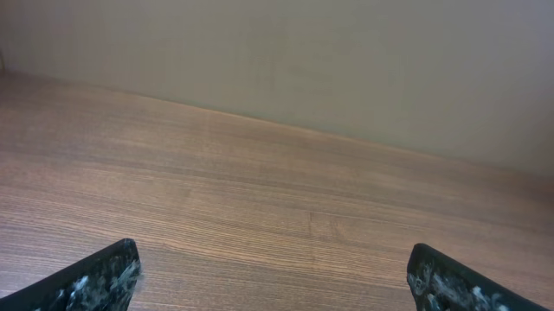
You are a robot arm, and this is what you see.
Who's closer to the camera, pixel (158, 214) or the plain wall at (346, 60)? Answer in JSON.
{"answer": "pixel (158, 214)"}
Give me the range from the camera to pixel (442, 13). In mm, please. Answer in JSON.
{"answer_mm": 526}
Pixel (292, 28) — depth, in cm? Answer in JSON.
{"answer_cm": 54.1}
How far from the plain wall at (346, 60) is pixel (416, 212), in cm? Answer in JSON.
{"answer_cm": 32.2}
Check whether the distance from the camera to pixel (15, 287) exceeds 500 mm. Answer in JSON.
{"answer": false}
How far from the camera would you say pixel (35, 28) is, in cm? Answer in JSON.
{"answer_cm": 53.8}
